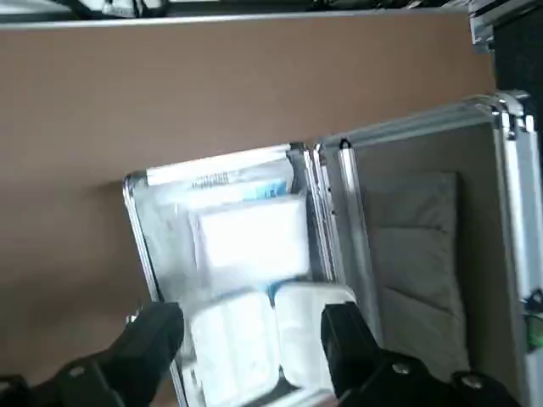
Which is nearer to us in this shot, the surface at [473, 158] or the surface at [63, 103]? The surface at [473, 158].
